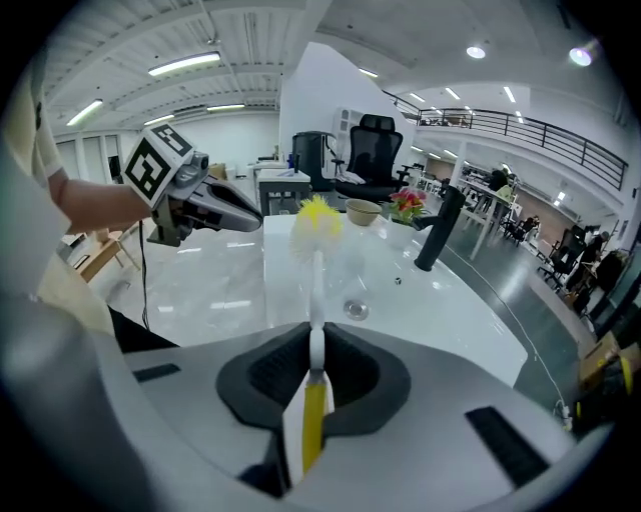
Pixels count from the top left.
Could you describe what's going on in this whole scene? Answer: A gripper holds a brush with yellow and white bristles above a glossy white sink or basin top, where a bowl and some colourful flowers also sit. On the left, someone's arm is beside another gripper-like device with a black-and-white square marker. Behind them is a bright, open office with desks, chairs, people and an upper level.
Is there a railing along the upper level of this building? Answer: Yes, a dark one.
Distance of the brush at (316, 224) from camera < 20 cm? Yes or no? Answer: yes
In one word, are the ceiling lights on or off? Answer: On
